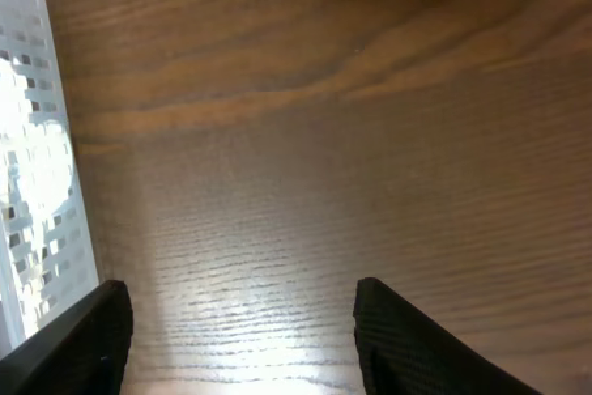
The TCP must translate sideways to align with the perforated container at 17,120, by 12.4 cm to the left.
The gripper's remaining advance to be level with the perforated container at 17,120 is 15.3 cm.
